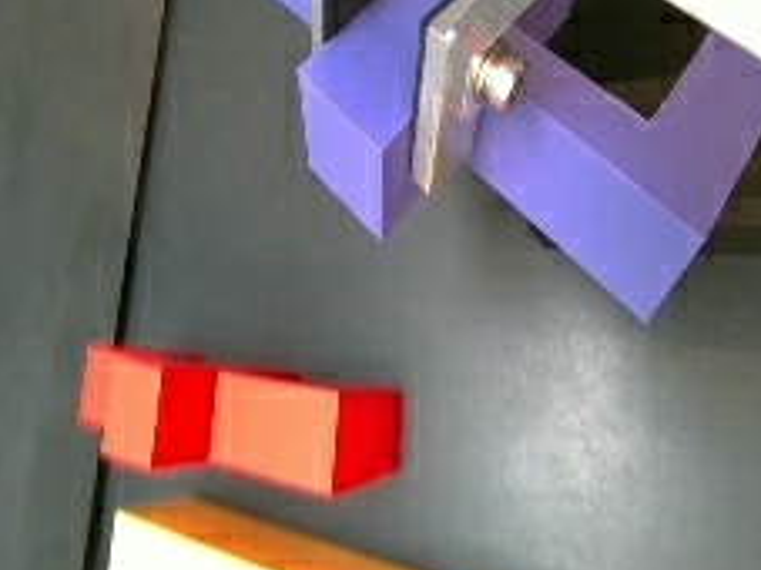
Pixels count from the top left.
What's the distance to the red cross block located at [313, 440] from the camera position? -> About 0.211 m.
